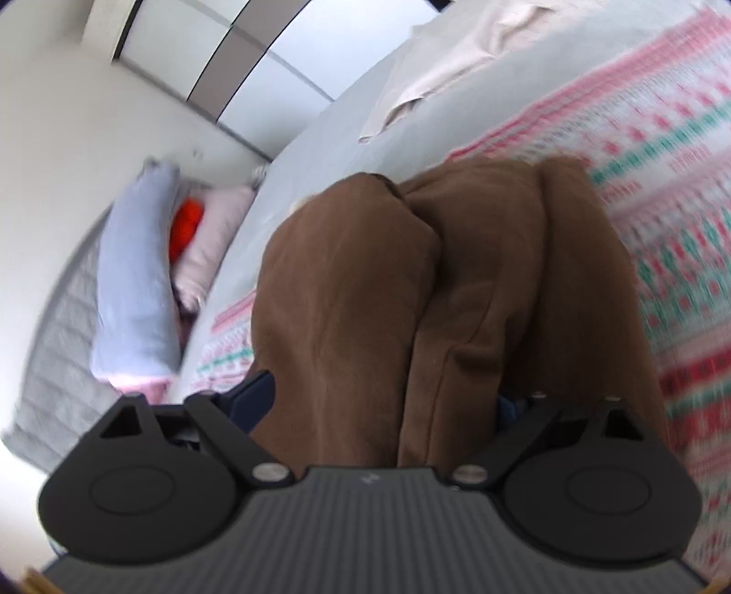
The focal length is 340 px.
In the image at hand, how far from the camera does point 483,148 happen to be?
1.063 ft

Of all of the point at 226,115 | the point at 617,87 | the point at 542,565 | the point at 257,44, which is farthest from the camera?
the point at 226,115

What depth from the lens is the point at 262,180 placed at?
1452mm

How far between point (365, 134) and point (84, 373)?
149.0cm

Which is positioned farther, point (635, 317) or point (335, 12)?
point (335, 12)

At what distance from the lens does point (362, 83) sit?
0.988 meters

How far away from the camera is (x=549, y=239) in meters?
0.146

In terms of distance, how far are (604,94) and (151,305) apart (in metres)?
1.221

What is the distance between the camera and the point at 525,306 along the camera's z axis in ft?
0.421

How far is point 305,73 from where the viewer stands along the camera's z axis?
5.660 feet

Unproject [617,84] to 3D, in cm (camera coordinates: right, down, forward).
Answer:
(23.1, -20.3, 20.8)

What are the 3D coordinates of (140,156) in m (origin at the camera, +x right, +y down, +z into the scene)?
(-1.468, -0.909, 1.669)

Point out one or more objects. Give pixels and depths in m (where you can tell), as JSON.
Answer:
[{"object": "pale pink cloth", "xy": [457, 50], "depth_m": 0.454}, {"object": "brown garment", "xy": [365, 297]}, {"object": "blanket", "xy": [685, 228]}]

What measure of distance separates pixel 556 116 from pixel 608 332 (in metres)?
0.247

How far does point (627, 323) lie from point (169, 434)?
17.1cm

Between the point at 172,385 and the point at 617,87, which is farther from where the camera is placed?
the point at 172,385

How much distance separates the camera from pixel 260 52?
1.606 meters

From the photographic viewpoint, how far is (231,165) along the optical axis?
2.161m
